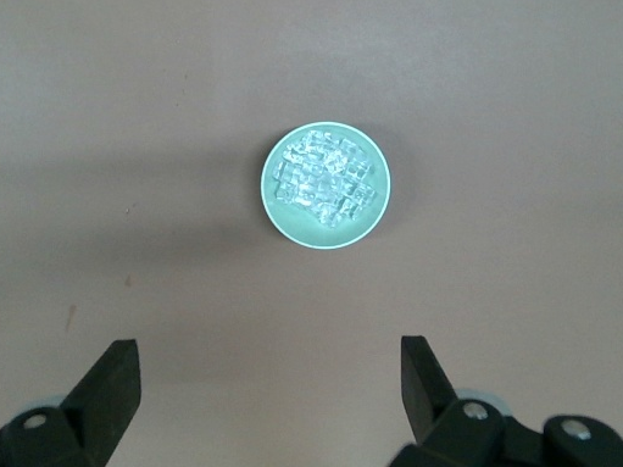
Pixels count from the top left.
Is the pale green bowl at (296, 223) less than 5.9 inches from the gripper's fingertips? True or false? false
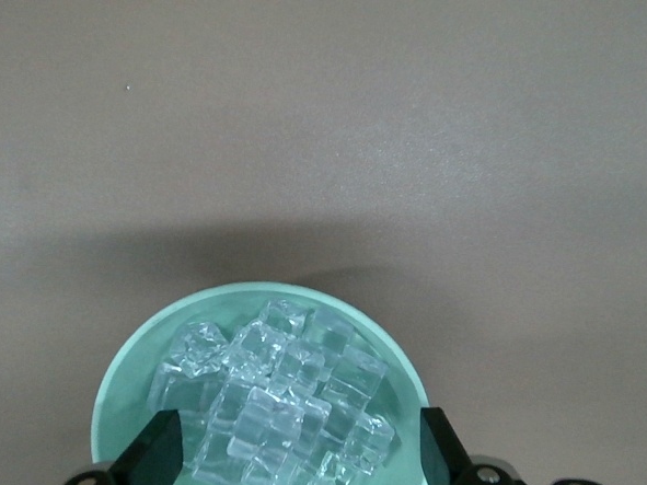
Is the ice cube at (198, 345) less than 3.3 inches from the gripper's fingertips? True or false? true
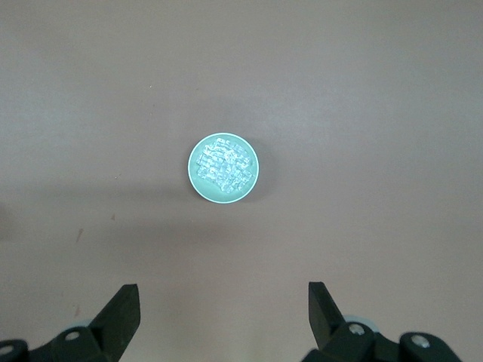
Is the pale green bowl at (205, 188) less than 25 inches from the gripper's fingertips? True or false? true
